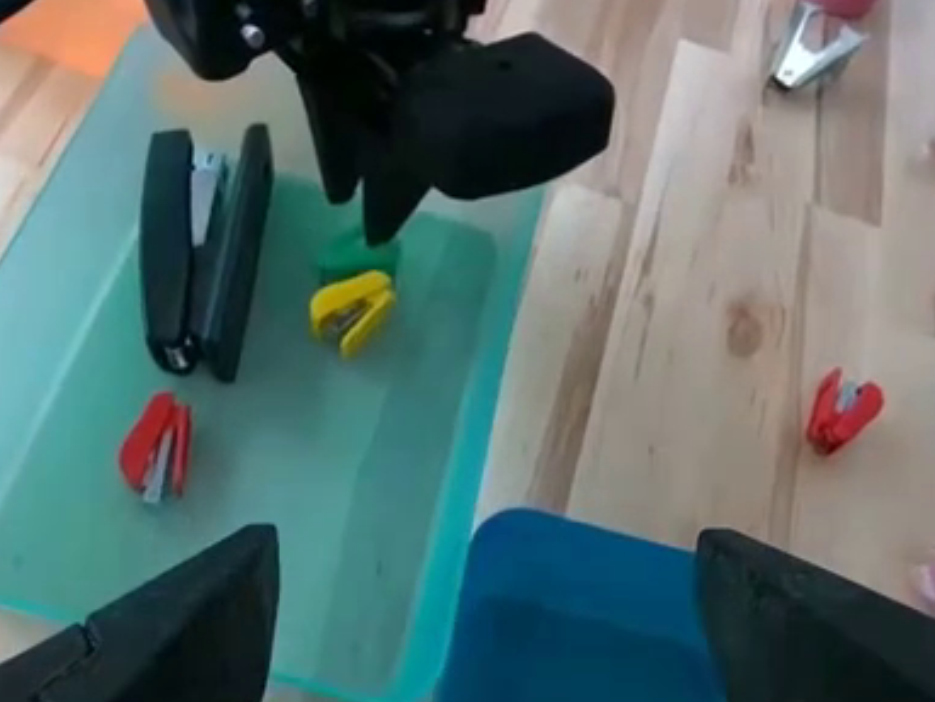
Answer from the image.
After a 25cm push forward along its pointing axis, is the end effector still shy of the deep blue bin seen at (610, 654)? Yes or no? no
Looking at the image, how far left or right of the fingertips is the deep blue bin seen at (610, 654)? right by 6.5cm
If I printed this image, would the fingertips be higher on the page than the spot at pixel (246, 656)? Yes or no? yes
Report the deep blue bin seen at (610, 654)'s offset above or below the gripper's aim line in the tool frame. down by 13.1cm
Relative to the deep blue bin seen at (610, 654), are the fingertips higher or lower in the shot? higher
